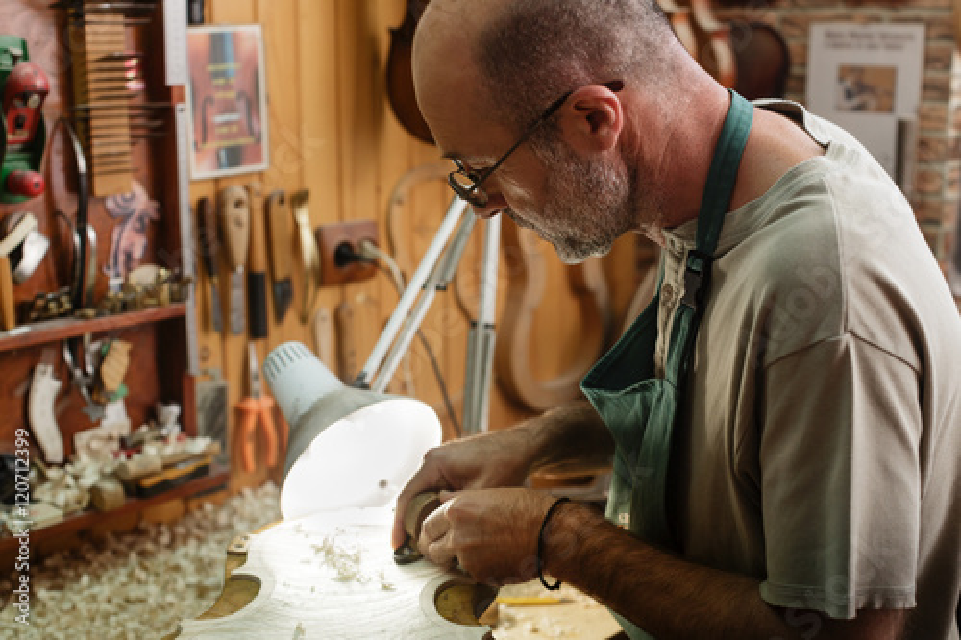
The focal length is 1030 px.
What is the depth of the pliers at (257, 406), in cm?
257.8
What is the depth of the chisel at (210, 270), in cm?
243.4
